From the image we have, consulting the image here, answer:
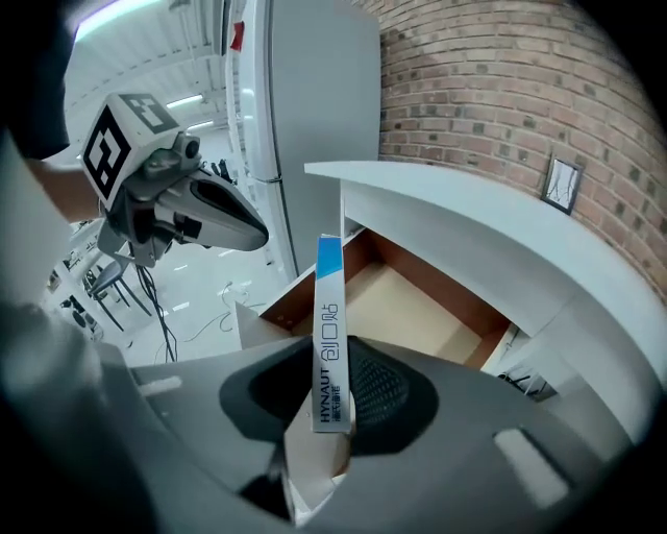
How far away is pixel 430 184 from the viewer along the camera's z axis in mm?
83

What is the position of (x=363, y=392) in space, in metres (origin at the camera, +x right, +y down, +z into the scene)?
(0.017, 0.076, 0.076)

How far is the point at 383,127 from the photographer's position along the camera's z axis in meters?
0.644

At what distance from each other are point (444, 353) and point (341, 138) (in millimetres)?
747

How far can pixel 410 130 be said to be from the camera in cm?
54.4

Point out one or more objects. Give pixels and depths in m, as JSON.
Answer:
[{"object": "box", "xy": [328, 335], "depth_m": 0.098}]

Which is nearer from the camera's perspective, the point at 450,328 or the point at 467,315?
the point at 467,315

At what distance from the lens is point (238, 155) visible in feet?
4.454

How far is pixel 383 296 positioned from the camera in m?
0.319

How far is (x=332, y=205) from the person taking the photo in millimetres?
695

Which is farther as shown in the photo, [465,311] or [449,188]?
[465,311]

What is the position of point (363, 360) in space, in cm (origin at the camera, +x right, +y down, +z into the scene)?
(1.6, 5.6, 8.0)

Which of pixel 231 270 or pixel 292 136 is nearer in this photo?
pixel 292 136

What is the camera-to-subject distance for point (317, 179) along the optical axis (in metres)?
0.589

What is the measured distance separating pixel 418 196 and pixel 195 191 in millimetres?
187

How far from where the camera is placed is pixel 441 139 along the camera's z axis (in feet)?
1.495

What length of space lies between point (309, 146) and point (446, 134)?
0.534 meters

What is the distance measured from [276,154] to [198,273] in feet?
4.326
